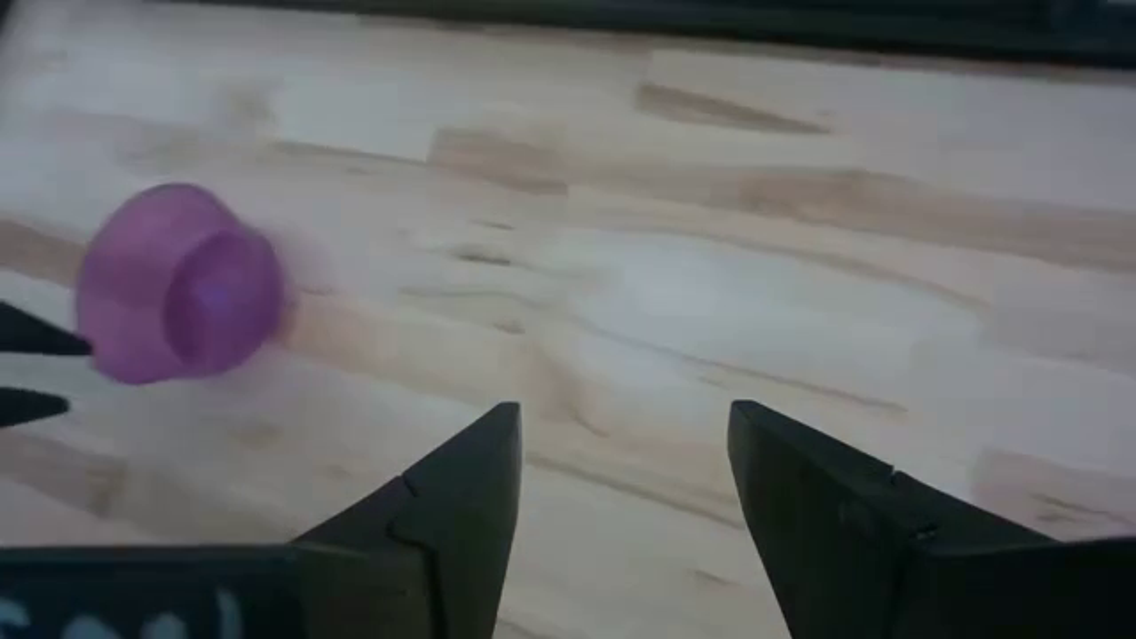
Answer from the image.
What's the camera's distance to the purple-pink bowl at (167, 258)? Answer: about 35.9 centimetres
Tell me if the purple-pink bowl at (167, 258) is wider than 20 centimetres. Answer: nope
